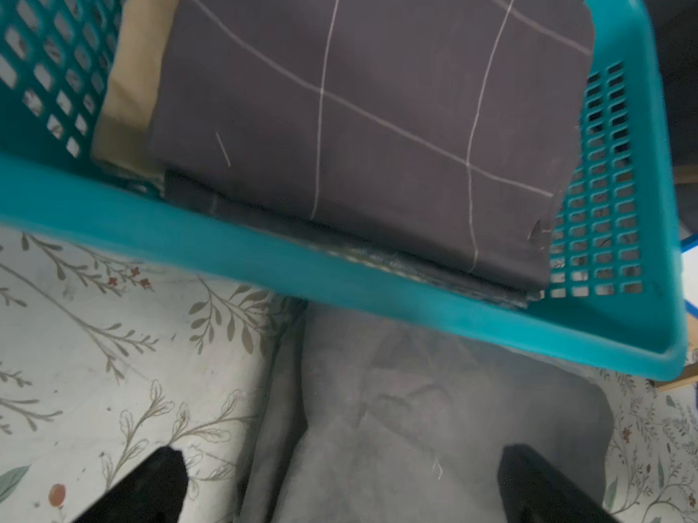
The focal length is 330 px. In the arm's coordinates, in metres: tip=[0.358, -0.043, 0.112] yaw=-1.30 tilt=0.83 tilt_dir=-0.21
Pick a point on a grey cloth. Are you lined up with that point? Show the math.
Grey cloth: pixel (367, 104)
Going straight down, the gripper lands at: (266, 418)
Error right in the picture ≈ 0.030 m
Error up in the picture ≈ 0.140 m
Picture right, in the arm's axes = (cos(yaw), sin(yaw)) = (cos(-1.30), sin(-1.30)) = (0.267, -0.964)
Picture up, in the arm's axes = (-sin(yaw), cos(yaw)) = (0.964, 0.267)
Move = error right × picture right + error up × picture up = 0.030 × (0.267, -0.964) + 0.140 × (0.964, 0.267) = (0.143, 0.008) m
Target = tip + move = (0.358, -0.043) + (0.143, 0.008) = (0.501, -0.035) m
Distance to move = √(0.143² + 0.008²) = 0.143 m
Lined up (within 0.02 m)? 0.143 ≥ 0.02, so no
